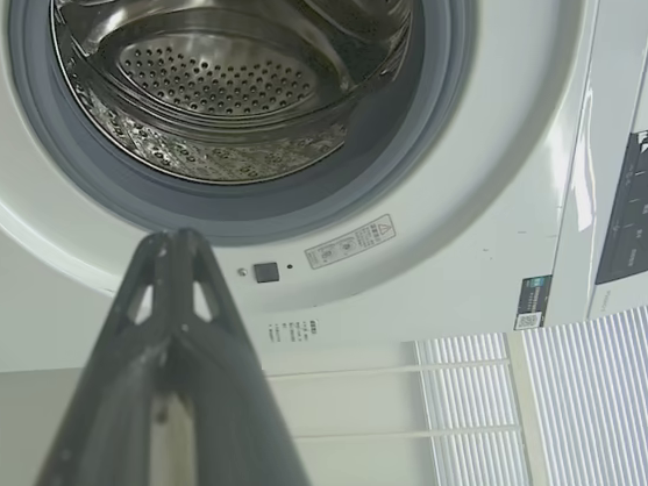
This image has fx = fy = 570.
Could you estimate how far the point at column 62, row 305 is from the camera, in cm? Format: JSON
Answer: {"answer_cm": 53.6}
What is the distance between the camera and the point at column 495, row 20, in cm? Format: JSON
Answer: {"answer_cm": 43.0}
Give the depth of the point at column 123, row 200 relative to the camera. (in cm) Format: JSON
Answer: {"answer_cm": 49.2}
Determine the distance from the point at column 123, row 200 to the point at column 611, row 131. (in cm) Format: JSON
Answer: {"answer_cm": 39.2}
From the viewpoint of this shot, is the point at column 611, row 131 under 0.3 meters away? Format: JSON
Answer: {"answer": false}
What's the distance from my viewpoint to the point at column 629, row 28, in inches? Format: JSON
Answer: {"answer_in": 17.2}
